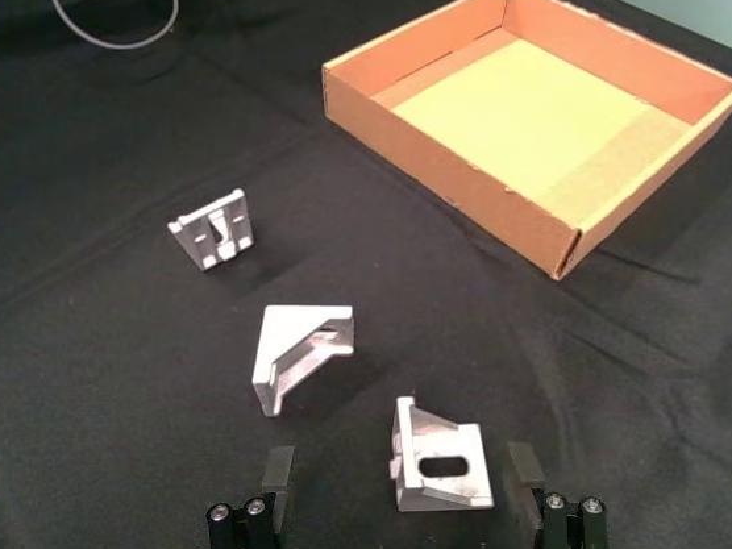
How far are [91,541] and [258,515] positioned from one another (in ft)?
0.405

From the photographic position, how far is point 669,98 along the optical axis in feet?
1.260

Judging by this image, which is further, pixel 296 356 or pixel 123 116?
pixel 123 116

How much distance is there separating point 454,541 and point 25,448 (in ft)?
0.634

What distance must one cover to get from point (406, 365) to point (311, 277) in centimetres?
7.3

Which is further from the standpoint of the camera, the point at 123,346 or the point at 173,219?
the point at 173,219

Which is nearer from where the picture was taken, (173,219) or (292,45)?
(173,219)

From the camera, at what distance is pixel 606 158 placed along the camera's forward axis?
35.6 cm

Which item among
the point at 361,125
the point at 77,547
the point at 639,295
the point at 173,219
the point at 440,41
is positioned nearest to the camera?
the point at 77,547

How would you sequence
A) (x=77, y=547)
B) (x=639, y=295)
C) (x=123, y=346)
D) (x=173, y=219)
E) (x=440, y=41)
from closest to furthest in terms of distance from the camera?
(x=77, y=547)
(x=123, y=346)
(x=639, y=295)
(x=173, y=219)
(x=440, y=41)

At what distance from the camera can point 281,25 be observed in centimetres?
44.6

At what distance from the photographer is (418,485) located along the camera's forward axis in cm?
19.4

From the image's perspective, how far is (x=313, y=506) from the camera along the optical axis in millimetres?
219

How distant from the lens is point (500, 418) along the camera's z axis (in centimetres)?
24.4

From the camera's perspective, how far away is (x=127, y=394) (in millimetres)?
245

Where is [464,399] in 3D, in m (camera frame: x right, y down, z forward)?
(0.047, 0.060, 0.248)

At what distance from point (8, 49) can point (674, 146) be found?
0.489 meters

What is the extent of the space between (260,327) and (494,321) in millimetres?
123

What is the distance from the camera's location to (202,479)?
223 millimetres

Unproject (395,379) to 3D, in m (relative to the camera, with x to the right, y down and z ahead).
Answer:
(0.014, 0.052, 0.253)

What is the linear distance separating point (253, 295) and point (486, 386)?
0.130 meters

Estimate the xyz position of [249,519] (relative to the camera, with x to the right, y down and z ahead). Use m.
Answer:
(-0.030, 0.063, 0.130)

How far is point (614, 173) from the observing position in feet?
1.138
